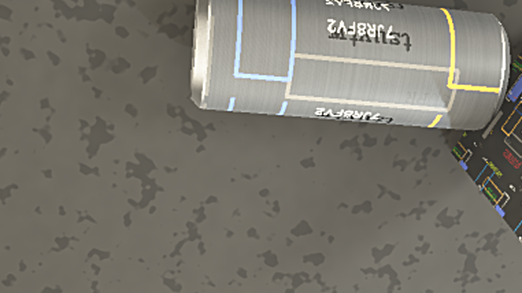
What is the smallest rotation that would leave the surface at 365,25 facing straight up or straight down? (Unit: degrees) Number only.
48
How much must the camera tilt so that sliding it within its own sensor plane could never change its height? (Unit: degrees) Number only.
22
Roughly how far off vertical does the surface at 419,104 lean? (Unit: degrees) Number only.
67
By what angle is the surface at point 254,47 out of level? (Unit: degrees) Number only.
18
